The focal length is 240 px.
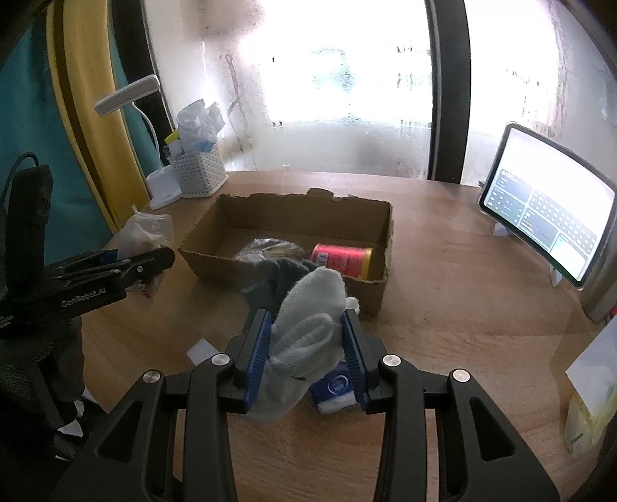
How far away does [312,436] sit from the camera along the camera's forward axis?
16.4cm

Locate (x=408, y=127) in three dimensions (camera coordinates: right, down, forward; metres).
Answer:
(0.223, -0.273, 0.430)

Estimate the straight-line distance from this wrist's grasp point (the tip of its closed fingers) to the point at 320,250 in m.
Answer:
0.125

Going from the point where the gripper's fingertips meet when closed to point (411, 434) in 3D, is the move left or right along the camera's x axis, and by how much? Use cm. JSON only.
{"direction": "right", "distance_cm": 2.6}

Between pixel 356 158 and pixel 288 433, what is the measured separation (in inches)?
21.34

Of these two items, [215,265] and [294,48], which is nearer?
[215,265]

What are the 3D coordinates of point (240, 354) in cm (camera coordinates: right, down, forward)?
(-2.4, 3.7, 7.9)

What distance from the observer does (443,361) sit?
0.191 metres

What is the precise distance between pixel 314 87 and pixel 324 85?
24 mm

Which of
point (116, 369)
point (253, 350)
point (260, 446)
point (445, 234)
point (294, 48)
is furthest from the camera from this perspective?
point (294, 48)

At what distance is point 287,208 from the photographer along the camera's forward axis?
12.76 inches

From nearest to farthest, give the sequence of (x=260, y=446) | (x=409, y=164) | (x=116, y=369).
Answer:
1. (x=260, y=446)
2. (x=116, y=369)
3. (x=409, y=164)

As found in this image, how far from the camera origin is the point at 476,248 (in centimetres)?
28.5

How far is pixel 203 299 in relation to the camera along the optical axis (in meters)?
0.292

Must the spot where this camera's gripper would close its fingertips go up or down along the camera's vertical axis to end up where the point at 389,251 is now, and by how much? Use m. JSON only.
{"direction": "up", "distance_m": 0.039}

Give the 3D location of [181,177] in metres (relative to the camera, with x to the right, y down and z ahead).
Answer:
(-0.282, -0.171, 0.468)

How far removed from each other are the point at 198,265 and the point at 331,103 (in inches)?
16.68

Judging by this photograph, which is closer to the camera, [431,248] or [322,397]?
[322,397]

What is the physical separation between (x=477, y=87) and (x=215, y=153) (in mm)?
585

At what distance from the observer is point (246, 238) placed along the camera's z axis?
36.0 centimetres

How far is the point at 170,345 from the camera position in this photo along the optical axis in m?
0.245

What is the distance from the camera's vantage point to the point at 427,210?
0.363 m

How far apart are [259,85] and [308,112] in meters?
0.138

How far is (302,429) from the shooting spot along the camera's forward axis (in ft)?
0.558

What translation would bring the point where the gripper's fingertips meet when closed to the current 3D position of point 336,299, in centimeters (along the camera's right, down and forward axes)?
(1.3, -1.5, -2.1)

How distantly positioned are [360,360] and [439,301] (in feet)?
0.697

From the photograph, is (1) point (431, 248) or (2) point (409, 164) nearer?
(1) point (431, 248)
